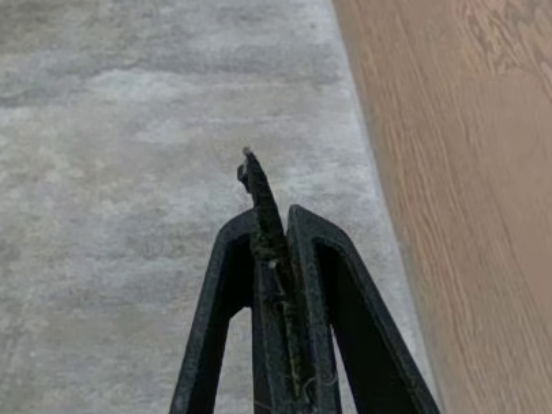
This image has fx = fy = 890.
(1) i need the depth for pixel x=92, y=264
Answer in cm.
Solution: 103.2 cm
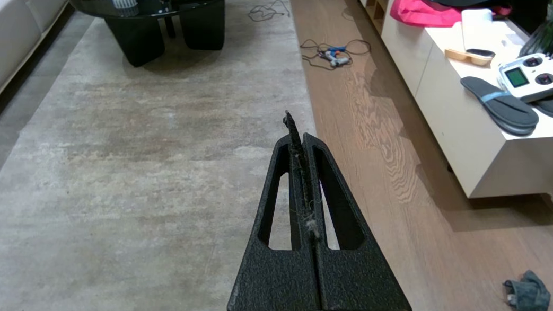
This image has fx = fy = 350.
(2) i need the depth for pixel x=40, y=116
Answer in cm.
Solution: 171.6 cm
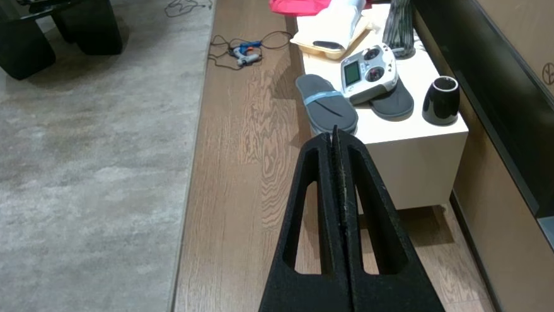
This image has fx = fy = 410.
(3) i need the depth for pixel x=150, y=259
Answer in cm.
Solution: 130.0 cm
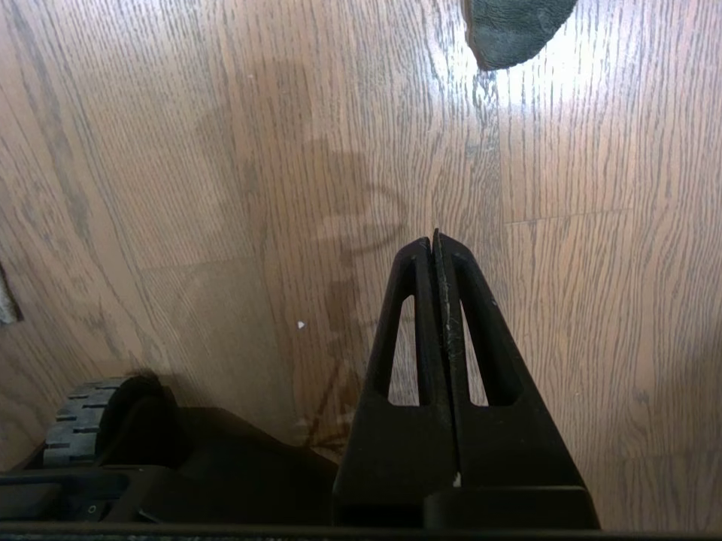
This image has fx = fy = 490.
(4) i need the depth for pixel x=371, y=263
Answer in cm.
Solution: 49.5 cm
